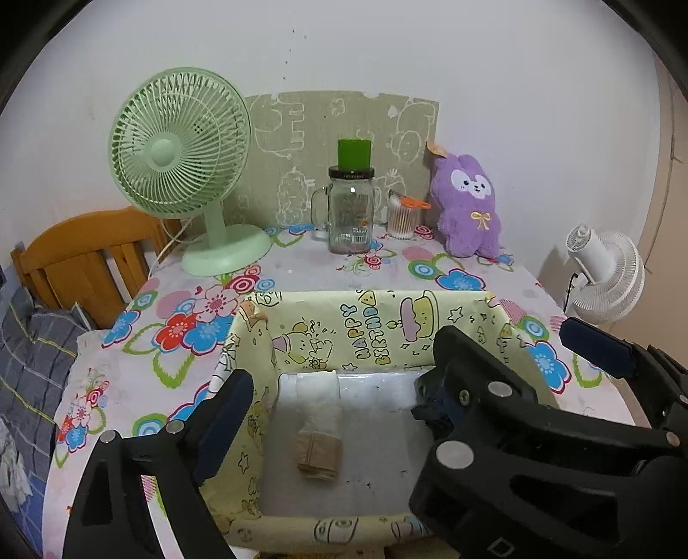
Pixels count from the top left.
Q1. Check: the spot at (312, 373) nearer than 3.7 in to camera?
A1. Nope

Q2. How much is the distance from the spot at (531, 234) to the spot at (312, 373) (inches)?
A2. 27.9

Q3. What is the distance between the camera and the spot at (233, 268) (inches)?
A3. 15.6

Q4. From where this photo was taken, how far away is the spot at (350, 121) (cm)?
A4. 42.3

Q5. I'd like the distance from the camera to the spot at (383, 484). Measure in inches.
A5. 6.3

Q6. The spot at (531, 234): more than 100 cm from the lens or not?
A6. Nope

